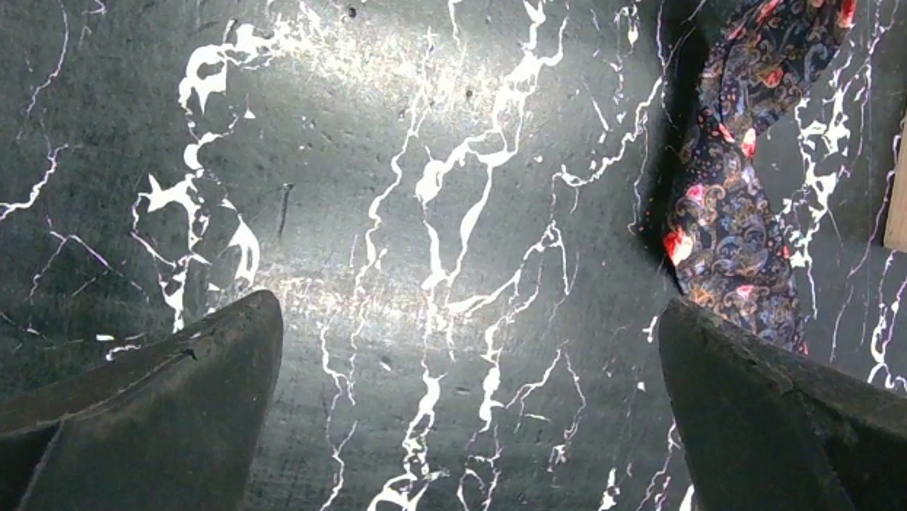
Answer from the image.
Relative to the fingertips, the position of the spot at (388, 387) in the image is lower.
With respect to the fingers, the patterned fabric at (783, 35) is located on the right.
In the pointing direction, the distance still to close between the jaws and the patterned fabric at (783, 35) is 190 mm.
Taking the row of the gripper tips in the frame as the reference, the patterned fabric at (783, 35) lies above it.
